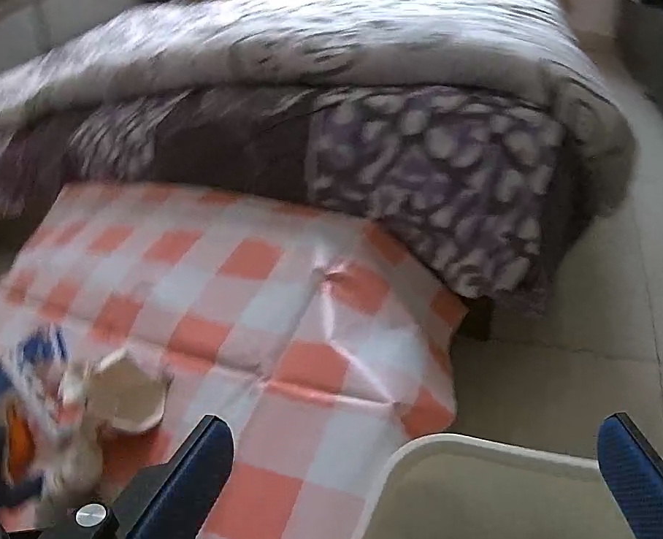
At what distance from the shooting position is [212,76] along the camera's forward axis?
0.631 metres

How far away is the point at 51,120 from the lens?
84.5 cm

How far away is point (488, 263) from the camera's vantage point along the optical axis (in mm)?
448

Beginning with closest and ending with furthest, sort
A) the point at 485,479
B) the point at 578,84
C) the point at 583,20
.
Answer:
the point at 485,479, the point at 578,84, the point at 583,20

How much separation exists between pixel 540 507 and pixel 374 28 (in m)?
0.602

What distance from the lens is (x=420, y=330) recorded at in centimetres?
39.8

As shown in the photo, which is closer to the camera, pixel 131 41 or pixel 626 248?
pixel 626 248

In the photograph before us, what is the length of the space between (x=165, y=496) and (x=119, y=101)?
0.844 m

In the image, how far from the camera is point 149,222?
54.9 cm

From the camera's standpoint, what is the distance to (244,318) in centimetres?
39.2

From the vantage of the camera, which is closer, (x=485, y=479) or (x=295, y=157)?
(x=485, y=479)

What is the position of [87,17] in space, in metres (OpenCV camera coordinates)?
(-1.286, -1.251, 1.760)

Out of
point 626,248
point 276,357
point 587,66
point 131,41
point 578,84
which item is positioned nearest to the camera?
point 276,357

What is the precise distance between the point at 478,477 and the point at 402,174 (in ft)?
1.047

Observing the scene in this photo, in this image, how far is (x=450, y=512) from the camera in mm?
329

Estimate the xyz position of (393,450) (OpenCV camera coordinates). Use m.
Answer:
(0.038, 0.121, 0.282)

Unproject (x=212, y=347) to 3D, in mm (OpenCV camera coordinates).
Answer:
(-103, 64, 373)

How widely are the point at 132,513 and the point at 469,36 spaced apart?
567 millimetres

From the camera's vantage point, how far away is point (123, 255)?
503 millimetres

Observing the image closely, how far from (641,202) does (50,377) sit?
3.676ft

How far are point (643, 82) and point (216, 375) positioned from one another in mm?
1774

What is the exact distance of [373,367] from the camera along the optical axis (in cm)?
33.6

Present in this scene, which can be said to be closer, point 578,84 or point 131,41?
point 578,84
